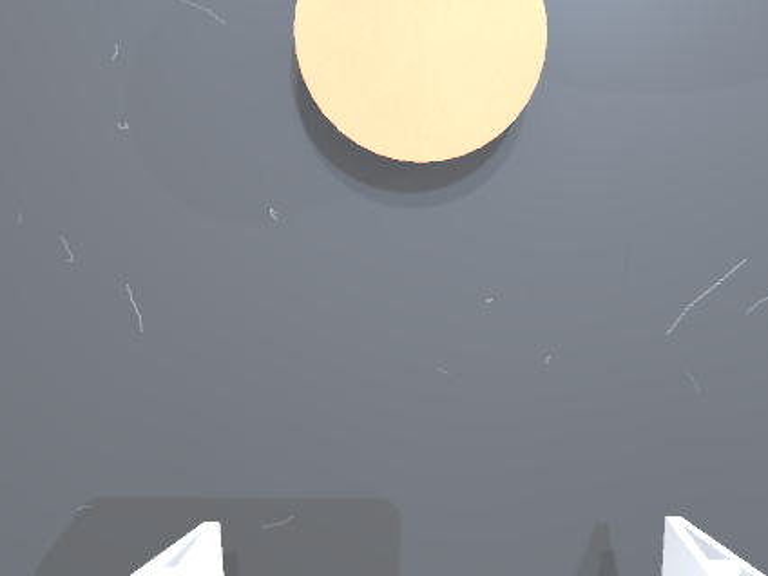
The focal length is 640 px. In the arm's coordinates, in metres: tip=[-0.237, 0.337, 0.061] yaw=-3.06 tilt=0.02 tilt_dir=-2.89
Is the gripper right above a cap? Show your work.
Cap: pixel (421, 37)
Spot straight below the gripper: (439, 476)
Gap right in the image: about -0.004 m
Gap up in the image: about 0.092 m
Image right, in the arm's axes = (cos(yaw), sin(yaw)) = (cos(-3.06), sin(-3.06)) = (-0.997, -0.082)
Image up, in the arm's axes = (-sin(yaw), cos(yaw)) = (0.082, -0.997)
Move = gap right * image right + gap up * image up = -0.004 * (-0.997, -0.082) + 0.092 * (0.082, -0.997) = (0.012, -0.091) m
Target = tip + move = (-0.237, 0.337) + (0.012, -0.091) = (-0.225, 0.246) m
Distance to move = sqrt(0.012^2 + (-0.091)^2) = 0.092 m
Lined up (within 0.02 m)? 0.092 >= 0.02, so no
